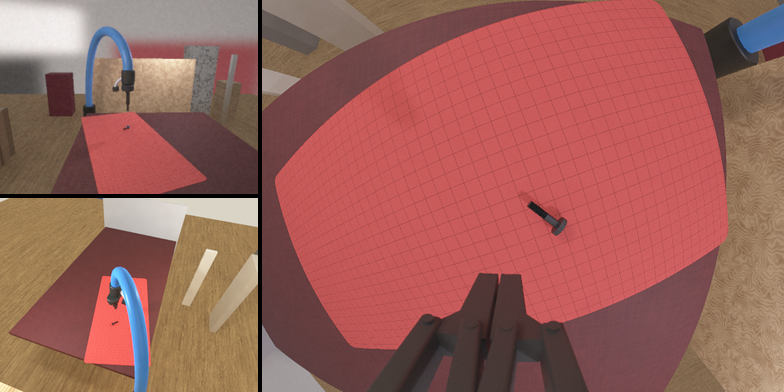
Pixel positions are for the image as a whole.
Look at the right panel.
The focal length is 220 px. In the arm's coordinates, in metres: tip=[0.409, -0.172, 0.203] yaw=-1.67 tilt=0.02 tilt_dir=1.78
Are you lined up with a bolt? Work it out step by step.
Bolt: at (549, 219)
Spot straight below the gripper: (512, 220)
Gap right in the picture ≈ 0.036 m
Gap up in the picture ≈ 0.006 m
Picture right, in the arm's axes = (cos(yaw), sin(yaw)) = (cos(-1.67), sin(-1.67)) = (-0.099, -0.995)
Picture up, in the arm's axes = (-sin(yaw), cos(yaw)) = (0.995, -0.099)
Move = gap right × picture right + gap up × picture up = 0.036 × (-0.099, -0.995) + 0.006 × (0.995, -0.099) = (0.002, -0.036) m
Goal = tip + move = (0.409, -0.172) + (0.002, -0.036) = (0.411, -0.208) m
Length of the move = √(0.002² + (-0.036)²) = 0.036 m
Lined up (within 0.02 m)? 0.036 ≥ 0.02, so no
